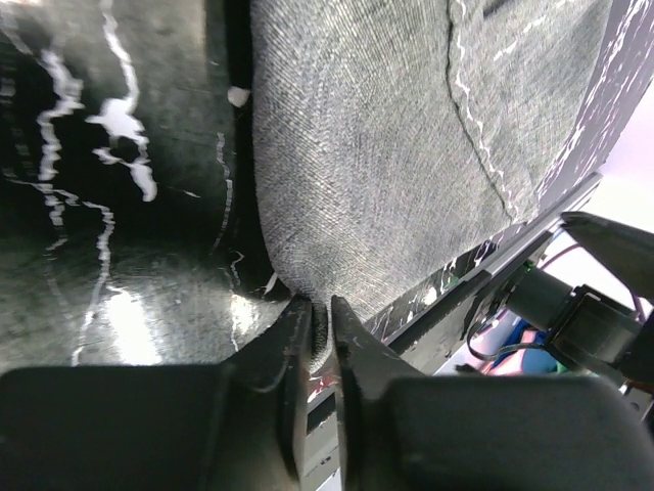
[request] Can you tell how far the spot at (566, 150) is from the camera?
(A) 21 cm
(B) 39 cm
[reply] (B)
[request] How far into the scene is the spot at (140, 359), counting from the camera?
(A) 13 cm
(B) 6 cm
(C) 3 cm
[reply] (A)
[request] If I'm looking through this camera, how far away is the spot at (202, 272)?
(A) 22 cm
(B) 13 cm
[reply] (B)
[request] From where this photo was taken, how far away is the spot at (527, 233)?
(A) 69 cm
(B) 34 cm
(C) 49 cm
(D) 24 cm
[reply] (C)
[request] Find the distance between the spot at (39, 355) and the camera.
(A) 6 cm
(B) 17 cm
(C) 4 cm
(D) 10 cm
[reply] (D)
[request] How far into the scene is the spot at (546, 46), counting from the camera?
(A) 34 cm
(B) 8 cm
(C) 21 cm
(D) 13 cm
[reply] (C)
